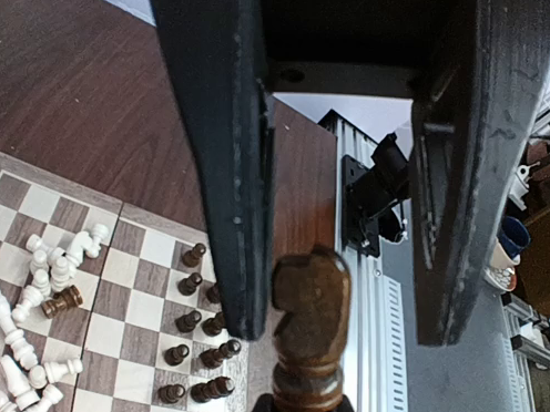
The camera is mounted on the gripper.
Q1. Find the distance between the point at (0, 378) and the camera.
A1. 19 cm.

Q2. How far from the point at (0, 378) is the point at (203, 403)?
A2. 16 cm.

Q3. Tell me the distance from the viewpoint to the point at (187, 168).
A3. 44 cm.

